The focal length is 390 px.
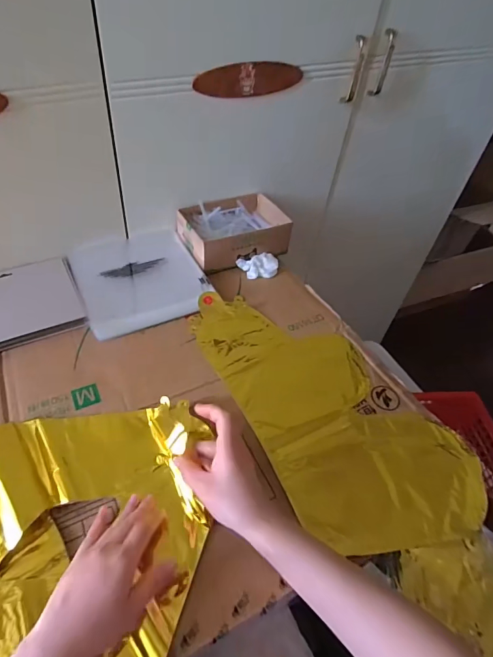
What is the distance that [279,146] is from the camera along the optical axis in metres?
0.79

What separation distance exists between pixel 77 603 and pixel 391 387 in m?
0.45

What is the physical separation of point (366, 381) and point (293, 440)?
14.9cm

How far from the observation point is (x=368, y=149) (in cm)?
149.2

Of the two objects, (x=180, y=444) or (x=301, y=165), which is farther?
(x=301, y=165)

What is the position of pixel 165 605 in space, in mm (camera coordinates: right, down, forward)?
(-79, 261, 373)

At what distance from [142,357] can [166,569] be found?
27.8cm

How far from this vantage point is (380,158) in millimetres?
1467

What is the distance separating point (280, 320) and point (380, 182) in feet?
3.57

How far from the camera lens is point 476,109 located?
112.2 cm

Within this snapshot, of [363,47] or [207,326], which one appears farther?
[363,47]

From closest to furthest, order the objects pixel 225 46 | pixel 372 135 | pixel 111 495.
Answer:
1. pixel 111 495
2. pixel 225 46
3. pixel 372 135

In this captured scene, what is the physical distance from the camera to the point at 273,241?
719 mm

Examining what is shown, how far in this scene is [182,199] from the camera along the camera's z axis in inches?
30.08

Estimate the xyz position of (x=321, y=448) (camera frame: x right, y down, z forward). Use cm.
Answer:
(9.1, 14.9, 50.6)

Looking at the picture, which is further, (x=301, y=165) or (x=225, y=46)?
(x=301, y=165)

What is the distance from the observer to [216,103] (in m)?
0.70

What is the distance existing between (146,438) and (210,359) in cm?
14.7

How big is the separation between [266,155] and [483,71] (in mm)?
751

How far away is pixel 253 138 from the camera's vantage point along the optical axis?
30.15 inches

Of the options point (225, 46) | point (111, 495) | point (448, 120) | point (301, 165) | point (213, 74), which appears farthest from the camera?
point (448, 120)

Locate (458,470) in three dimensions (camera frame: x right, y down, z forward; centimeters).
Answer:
(25.0, 16.8, 49.7)

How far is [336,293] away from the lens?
169.0 cm
